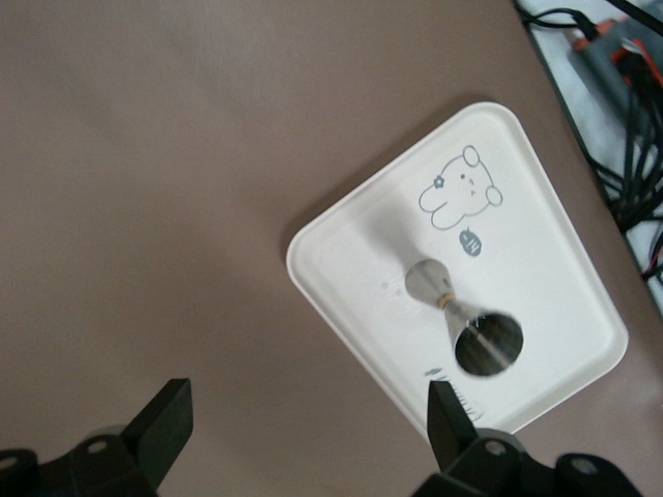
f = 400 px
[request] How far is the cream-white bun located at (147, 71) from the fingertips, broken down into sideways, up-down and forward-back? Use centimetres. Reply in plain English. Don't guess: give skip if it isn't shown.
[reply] skip
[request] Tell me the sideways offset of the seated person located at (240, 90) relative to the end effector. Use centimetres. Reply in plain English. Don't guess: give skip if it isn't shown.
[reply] skip
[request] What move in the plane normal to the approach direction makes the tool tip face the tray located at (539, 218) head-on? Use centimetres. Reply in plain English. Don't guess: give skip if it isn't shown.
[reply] 19.0 cm right and 7.5 cm up, roughly.
